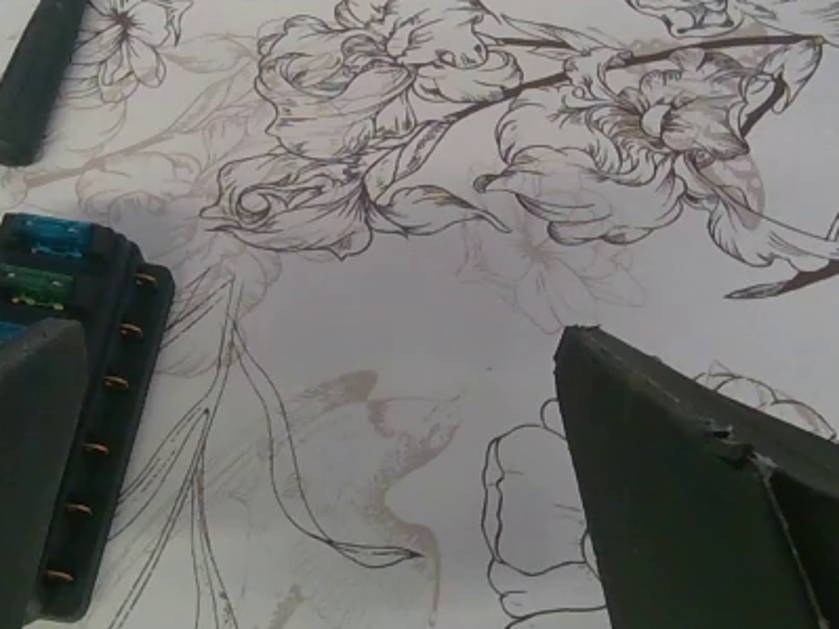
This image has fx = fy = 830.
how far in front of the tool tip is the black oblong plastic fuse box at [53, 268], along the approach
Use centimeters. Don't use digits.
five centimetres

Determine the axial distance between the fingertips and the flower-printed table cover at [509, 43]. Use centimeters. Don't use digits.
sixteen centimetres

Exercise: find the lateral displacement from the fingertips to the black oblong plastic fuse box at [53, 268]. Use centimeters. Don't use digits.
seven centimetres to the left

